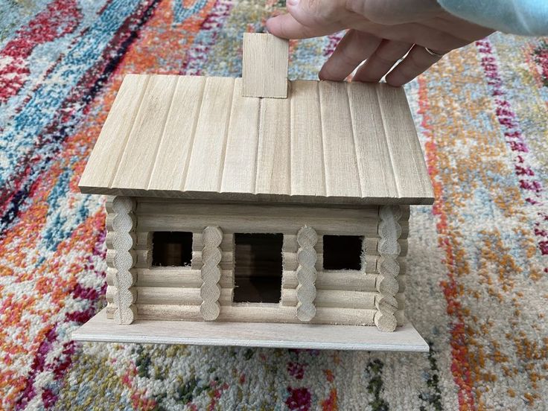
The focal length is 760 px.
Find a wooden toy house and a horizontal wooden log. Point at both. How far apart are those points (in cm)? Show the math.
Wooden toy house: at (256, 204), depth ≈ 41.6 cm
Horizontal wooden log: at (255, 223), depth ≈ 41.7 cm
Difference in the image plane ≈ 1.1 cm
Depth difference = 41.7 − 41.6 = 0.1 cm
Distance = √(difference in the image plane² + depth difference²) = √(1.1² + 0.1²) = 1.1 cm
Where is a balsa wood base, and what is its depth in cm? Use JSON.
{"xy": [251, 336], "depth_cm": 40.8}
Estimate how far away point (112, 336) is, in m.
0.405
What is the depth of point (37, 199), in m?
0.582
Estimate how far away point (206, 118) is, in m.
0.434
